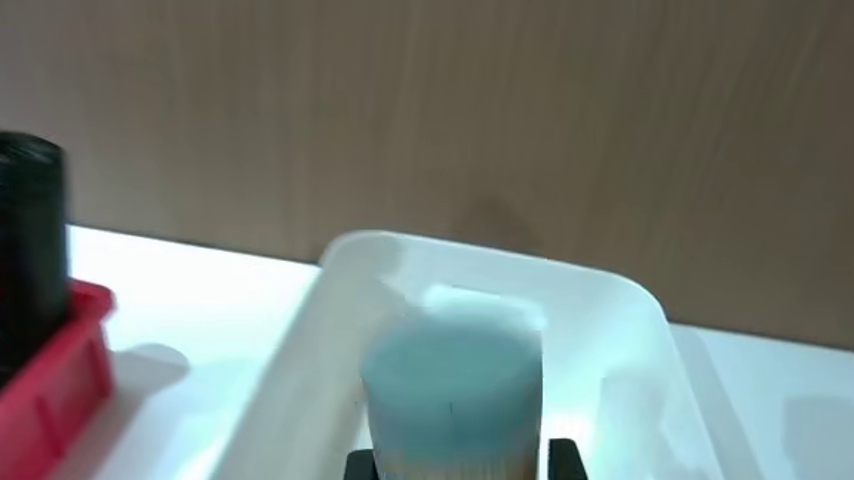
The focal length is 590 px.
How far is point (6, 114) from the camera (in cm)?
46.4
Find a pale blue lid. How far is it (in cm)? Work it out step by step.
Pixel: (454, 385)
Endpoints: (366, 390), (540, 390)
Span in pixels = 540 - 366 = 174 px
True span ≈ 3.9 cm
Distance from the camera = focal length · true span / span in pixels = 590 · 3.9 / 174 = 13.2 cm
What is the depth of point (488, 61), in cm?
41.5
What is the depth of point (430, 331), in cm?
14.2
